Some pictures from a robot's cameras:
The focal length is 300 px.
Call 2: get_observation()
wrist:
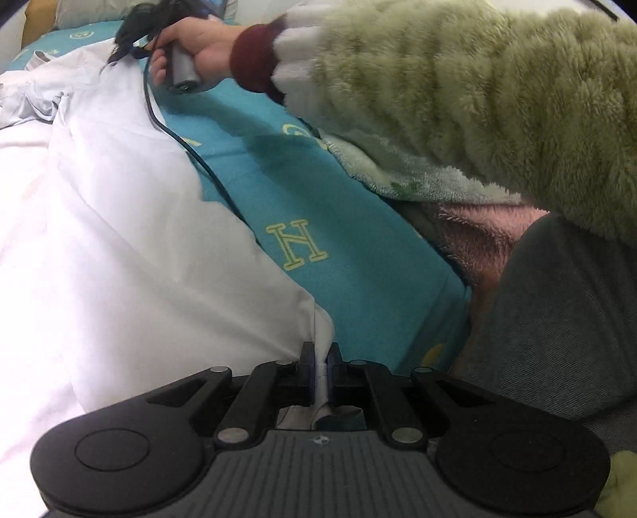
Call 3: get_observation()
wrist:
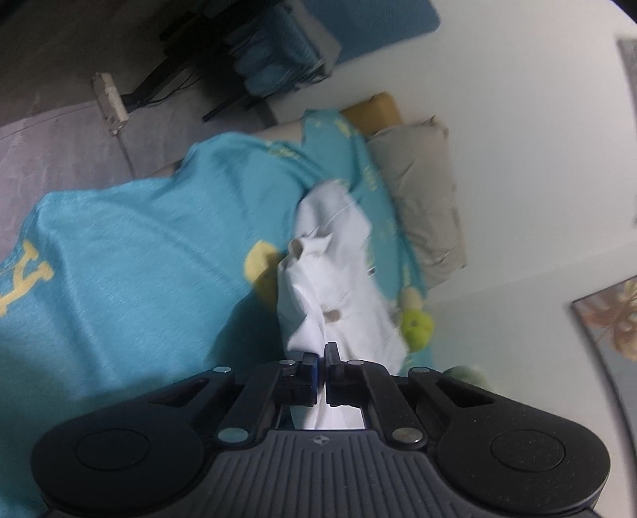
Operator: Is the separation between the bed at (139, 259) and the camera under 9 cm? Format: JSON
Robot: {"result": false}
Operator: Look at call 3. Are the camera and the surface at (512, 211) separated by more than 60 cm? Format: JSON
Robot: {"result": true}
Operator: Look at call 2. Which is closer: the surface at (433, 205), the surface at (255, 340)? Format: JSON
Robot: {"result": "surface at (255, 340)"}
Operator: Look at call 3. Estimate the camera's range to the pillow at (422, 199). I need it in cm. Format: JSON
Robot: {"result_cm": 106.5}
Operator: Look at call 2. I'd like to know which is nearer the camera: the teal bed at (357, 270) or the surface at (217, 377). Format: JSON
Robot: {"result": "surface at (217, 377)"}
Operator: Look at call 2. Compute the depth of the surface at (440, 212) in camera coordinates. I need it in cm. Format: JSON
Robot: {"result_cm": 34.7}
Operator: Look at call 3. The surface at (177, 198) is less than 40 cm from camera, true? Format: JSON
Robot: {"result": true}
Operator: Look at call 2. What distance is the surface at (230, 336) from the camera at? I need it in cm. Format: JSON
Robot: {"result_cm": 15.4}
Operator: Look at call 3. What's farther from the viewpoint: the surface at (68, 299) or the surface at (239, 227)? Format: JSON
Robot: {"result": "surface at (239, 227)"}
